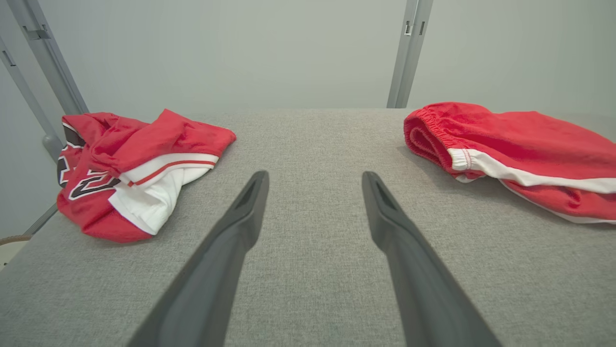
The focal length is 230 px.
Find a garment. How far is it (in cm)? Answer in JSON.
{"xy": [129, 160], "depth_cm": 19.4}
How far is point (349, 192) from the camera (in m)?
0.254
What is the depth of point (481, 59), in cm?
72.1
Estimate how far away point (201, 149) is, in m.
0.275
